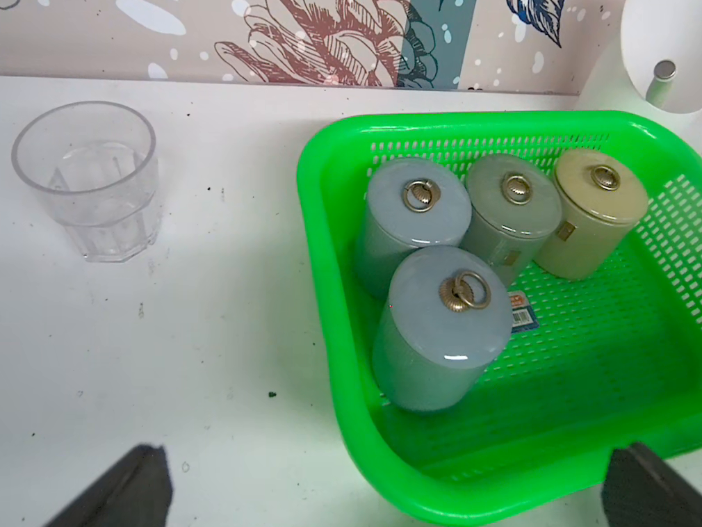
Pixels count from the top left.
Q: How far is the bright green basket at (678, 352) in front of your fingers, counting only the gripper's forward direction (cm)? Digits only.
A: 25
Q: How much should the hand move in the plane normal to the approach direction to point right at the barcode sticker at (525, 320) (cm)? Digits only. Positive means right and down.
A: (12, 18)
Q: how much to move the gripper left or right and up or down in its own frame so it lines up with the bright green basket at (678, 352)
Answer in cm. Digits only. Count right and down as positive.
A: (26, 21)
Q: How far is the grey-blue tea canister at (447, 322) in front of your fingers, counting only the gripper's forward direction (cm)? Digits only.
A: 14
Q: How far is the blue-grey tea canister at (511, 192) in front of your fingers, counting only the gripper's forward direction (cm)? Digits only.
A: 26
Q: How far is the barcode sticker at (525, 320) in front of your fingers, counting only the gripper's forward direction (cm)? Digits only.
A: 25
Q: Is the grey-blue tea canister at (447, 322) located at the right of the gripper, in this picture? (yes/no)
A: yes
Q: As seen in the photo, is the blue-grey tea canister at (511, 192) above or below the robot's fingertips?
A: above
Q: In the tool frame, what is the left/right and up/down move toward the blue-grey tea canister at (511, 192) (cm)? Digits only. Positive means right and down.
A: (9, 7)
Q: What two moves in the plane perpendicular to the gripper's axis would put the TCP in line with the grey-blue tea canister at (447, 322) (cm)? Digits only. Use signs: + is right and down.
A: (3, 9)
